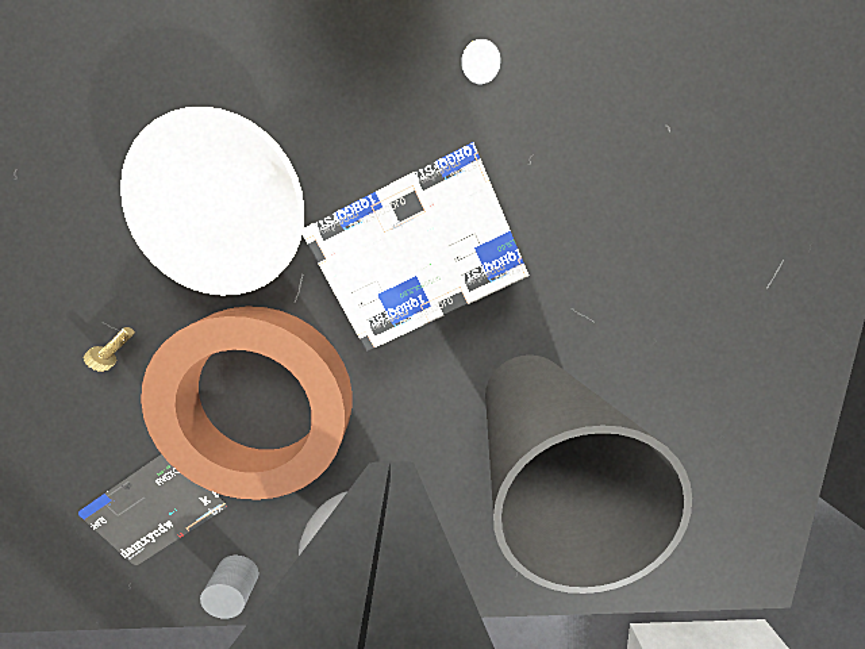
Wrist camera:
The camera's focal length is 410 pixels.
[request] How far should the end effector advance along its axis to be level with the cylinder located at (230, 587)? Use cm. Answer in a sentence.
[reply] It's 11.3 cm.
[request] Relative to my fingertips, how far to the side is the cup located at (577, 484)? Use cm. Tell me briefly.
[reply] Just about 8.6 cm to the right.
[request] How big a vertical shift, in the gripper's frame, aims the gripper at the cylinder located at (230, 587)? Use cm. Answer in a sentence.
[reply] I'd say 16.7 cm down.
